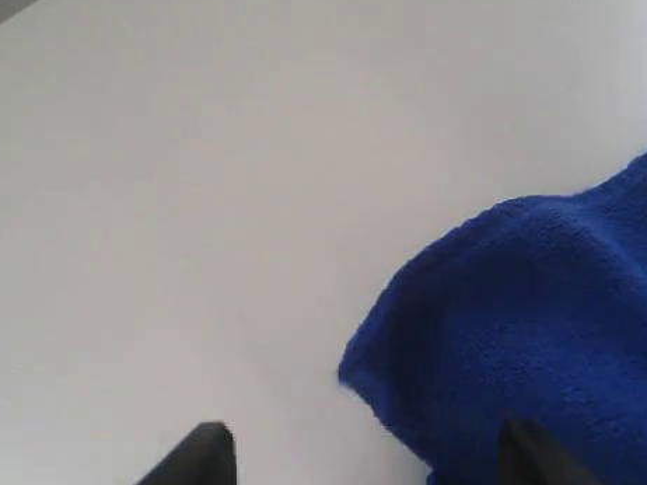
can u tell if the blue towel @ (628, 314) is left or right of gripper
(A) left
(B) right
(B)

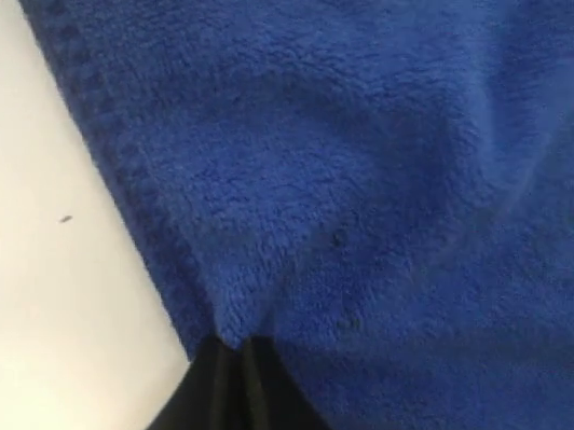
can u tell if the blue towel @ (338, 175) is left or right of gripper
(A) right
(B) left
(A)

